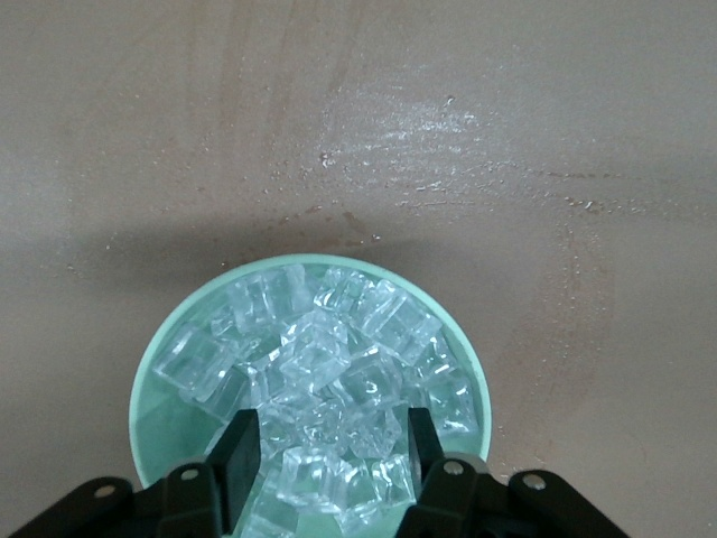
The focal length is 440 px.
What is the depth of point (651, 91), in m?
0.20
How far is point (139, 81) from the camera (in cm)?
18.9
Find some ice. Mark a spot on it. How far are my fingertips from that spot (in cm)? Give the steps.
Where the fingertips would meet: pixel (332, 428), depth ≈ 16.4 cm
Ice: pixel (195, 363), depth ≈ 16.4 cm
Ahead = object depth − fingertip depth = 16.4 − 16.4 = 0.0 cm
Right of the fingertips ≈ -5.2 cm
Down from the fingertips ≈ -2.4 cm
Distance = √(ahead² + right² + down²) = √(0.0² + (-5.2)² + (-2.4)²) = 5.7 cm
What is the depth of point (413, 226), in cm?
20.3
